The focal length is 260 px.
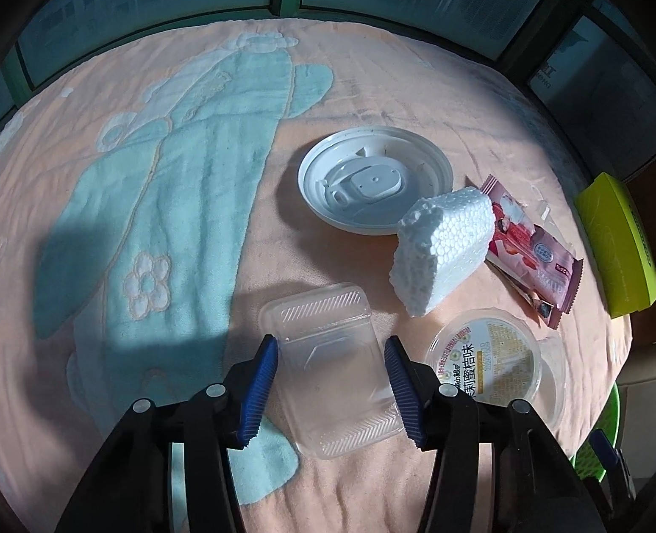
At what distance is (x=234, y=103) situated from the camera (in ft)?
0.613

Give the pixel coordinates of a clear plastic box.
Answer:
(330,369)

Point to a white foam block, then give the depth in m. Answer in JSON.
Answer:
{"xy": [445, 251], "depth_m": 0.103}

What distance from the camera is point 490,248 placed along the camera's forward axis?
168 millimetres

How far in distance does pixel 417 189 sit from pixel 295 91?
0.518 feet

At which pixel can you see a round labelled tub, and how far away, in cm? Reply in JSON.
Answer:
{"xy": [487, 361], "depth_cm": 11.1}

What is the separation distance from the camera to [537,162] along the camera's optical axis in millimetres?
274

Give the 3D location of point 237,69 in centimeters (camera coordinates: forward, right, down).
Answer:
(21.0, -9.8, -21.5)

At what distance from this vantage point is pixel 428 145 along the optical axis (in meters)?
0.152

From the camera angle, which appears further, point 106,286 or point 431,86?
point 431,86

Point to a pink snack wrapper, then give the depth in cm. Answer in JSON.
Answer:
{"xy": [529, 242], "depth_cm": 17.7}

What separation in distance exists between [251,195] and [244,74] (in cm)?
16.8

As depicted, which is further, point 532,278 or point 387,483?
point 532,278

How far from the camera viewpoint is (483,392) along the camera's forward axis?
109 millimetres

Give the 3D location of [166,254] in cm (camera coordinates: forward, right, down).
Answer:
(13.3, -9.5, -0.8)

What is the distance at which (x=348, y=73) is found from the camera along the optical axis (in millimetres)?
236

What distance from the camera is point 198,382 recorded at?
11.3 centimetres

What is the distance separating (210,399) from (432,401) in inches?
2.76

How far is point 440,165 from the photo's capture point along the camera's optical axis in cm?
14.3

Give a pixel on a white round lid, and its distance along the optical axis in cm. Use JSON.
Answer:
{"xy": [373, 183], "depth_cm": 15.5}

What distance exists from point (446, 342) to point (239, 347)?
0.106 m

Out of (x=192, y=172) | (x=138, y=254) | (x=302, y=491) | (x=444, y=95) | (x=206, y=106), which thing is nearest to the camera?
(x=302, y=491)
